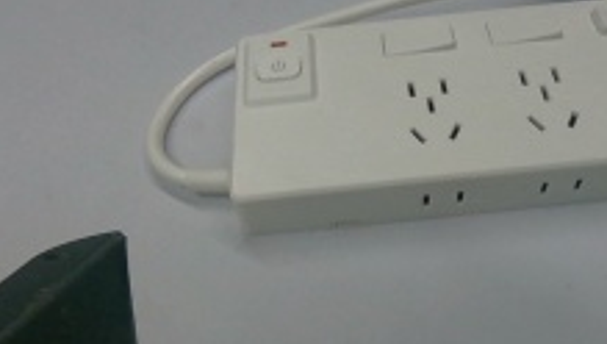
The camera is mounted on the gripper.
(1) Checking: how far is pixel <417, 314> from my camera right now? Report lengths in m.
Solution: 0.207 meters.
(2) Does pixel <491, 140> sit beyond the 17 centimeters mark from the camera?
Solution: Yes.
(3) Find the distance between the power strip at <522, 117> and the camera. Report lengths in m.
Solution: 0.221 meters.
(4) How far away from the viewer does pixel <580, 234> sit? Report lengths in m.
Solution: 0.216 meters.
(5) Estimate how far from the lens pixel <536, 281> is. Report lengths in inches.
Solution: 8.2 inches.
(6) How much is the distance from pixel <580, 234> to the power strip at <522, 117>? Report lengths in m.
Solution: 0.049 meters.
